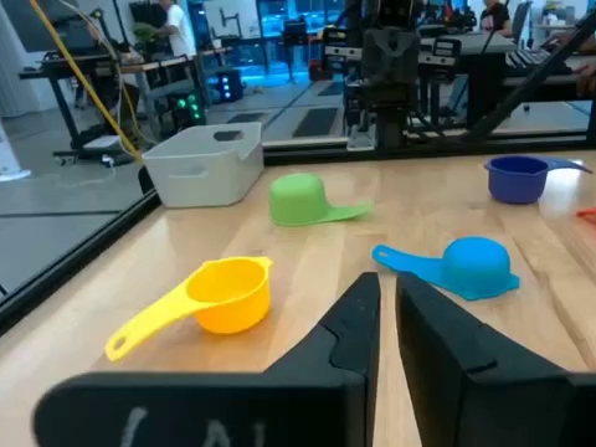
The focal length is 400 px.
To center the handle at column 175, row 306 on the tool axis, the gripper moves 14.9 cm to the left and 11.1 cm down.
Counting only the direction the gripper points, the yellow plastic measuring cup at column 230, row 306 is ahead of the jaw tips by 18.0 cm.
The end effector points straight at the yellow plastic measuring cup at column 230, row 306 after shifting 10.6 cm to the left and 11.1 cm down.
